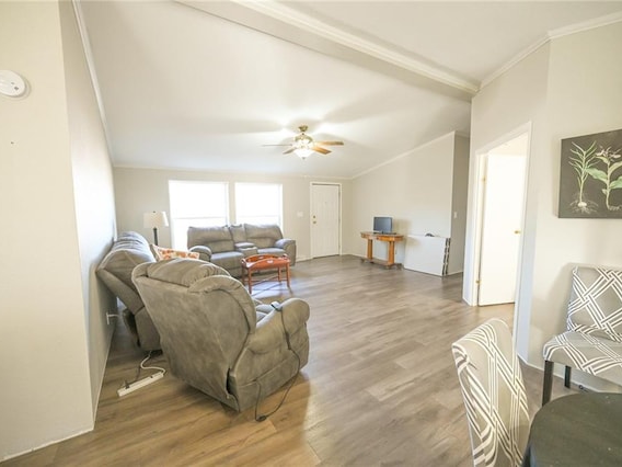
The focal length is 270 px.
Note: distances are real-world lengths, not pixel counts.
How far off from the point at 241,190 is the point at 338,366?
15.5 feet

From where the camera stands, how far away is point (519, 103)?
2.55m

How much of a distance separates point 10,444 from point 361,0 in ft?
11.2

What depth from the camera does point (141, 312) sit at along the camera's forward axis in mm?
2219

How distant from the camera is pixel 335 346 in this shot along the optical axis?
255cm

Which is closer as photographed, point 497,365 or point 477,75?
point 497,365

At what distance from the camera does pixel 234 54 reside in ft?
8.03

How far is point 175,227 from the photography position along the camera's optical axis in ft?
18.1

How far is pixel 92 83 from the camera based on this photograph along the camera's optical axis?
2493mm

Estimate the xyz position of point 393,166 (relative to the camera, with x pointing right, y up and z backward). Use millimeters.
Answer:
(1826, 1492, -6002)

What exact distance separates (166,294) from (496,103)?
143 inches

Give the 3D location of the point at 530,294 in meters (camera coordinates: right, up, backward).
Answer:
(1.87, -0.52, -2.32)

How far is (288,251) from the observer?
559 cm

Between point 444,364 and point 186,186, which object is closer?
point 444,364

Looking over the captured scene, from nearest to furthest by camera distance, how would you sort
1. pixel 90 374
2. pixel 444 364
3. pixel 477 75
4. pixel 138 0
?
pixel 90 374 → pixel 138 0 → pixel 444 364 → pixel 477 75

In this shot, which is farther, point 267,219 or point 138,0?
point 267,219

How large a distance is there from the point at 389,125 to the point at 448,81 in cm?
132

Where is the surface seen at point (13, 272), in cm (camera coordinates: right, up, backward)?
(-150, -20, -135)

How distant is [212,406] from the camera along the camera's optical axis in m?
1.79

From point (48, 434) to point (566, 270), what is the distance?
11.8 ft

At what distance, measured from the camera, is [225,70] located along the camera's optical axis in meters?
2.66

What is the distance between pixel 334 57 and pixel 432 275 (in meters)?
4.12

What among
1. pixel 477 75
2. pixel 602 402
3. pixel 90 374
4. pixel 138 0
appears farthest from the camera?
pixel 477 75
